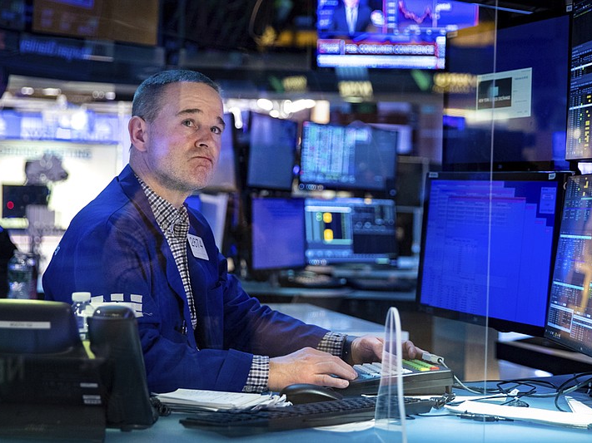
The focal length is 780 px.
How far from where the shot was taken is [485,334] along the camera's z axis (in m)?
2.40

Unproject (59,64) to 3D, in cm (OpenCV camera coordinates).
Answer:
(-69, -46, 225)

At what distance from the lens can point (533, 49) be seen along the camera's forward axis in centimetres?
221

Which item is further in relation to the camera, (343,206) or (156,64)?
(343,206)

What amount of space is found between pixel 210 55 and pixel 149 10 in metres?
0.61

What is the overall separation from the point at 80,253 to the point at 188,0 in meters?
2.30

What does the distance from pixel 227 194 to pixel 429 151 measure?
1822 mm

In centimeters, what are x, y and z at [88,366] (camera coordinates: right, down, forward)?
(-35, 25, 133)

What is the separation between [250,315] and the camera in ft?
7.00

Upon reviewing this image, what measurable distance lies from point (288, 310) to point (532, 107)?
108 centimetres

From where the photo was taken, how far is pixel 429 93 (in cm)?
527

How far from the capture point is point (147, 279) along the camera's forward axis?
1.66 meters

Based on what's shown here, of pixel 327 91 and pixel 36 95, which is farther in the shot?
pixel 327 91

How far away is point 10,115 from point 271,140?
2090 mm

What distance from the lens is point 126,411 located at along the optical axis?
1.36 metres

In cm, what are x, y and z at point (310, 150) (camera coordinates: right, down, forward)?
(9, -41, 455)

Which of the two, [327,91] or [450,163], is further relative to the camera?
[327,91]

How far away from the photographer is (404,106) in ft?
21.2

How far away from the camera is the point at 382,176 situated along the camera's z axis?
4966 mm

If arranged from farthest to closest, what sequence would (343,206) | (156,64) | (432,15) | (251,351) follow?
(343,206) > (432,15) > (156,64) > (251,351)

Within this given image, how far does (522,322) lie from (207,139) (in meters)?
0.93

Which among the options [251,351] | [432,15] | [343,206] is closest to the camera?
[251,351]

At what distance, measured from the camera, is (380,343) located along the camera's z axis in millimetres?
1832
